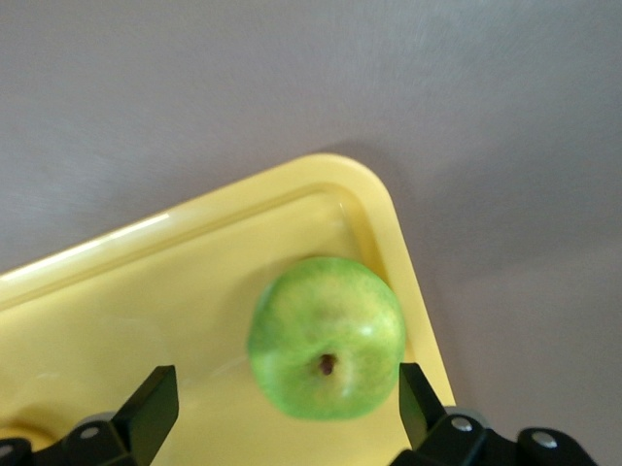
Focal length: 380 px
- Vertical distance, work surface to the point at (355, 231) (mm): 20
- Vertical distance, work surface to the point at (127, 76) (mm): 0
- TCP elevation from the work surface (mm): 74
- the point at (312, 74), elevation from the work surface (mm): 0
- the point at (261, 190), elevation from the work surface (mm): 34
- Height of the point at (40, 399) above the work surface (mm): 22
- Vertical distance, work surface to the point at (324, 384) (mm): 69
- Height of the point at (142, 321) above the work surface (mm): 15
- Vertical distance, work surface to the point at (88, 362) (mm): 19
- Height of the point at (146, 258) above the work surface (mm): 16
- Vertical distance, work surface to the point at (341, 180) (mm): 34
